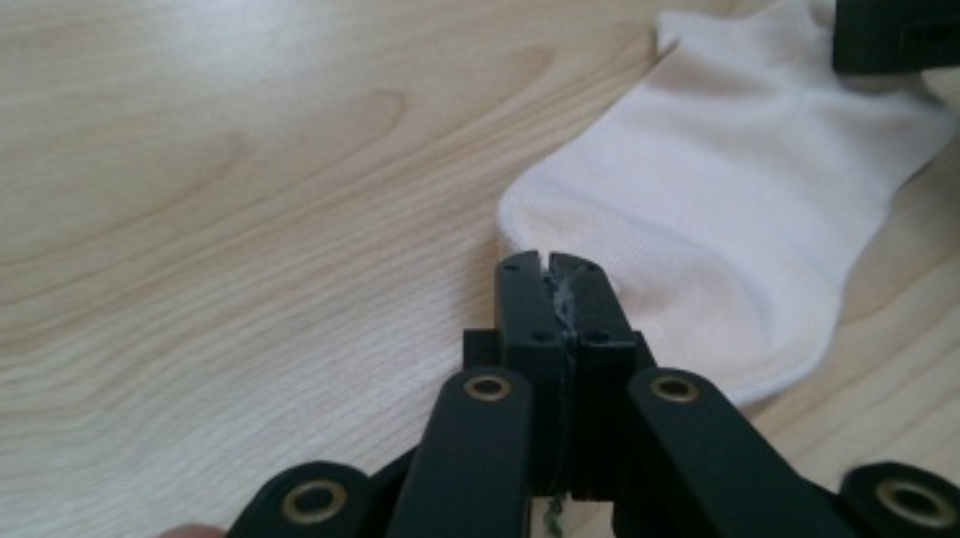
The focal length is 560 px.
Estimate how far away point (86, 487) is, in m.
0.097
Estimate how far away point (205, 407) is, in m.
0.106
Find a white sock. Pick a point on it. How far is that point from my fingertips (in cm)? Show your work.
Where the fingertips would meet: at (537, 329), depth: about 11.4 cm
White sock: at (720, 190), depth: about 15.6 cm
Forward = object depth - fingertip depth = 15.6 - 11.4 = 4.2 cm
Right of the fingertips: about 5.5 cm
Down from the fingertips: about -3.6 cm
Distance = sqrt(forward^2 + right^2 + down^2) = sqrt(4.2^2 + 5.5^2 + (-3.6)^2) = 7.8 cm
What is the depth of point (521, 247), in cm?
12.4
